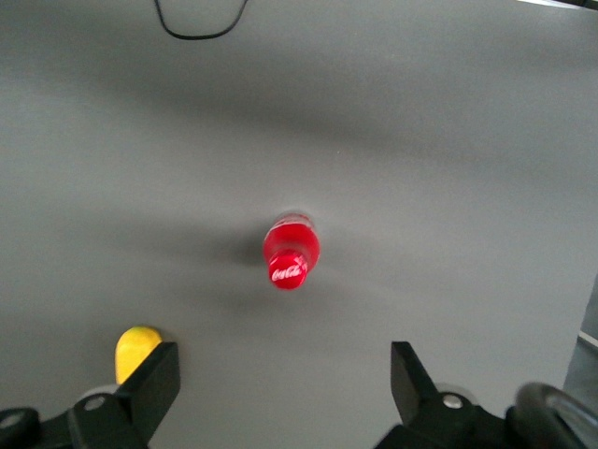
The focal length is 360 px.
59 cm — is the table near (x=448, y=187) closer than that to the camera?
Yes
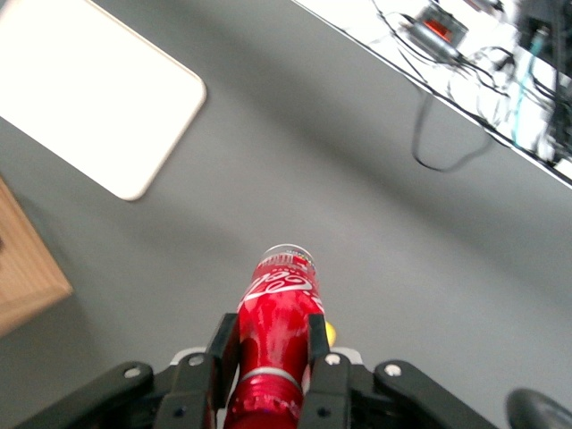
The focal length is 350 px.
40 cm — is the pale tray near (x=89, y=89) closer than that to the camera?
No
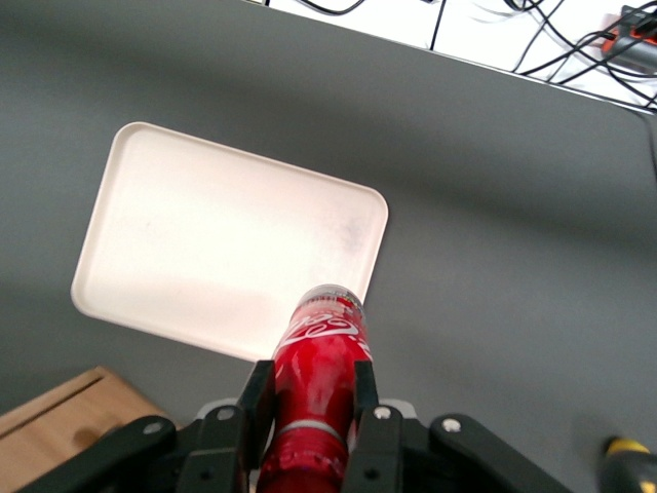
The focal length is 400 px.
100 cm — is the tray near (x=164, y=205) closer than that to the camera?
Yes
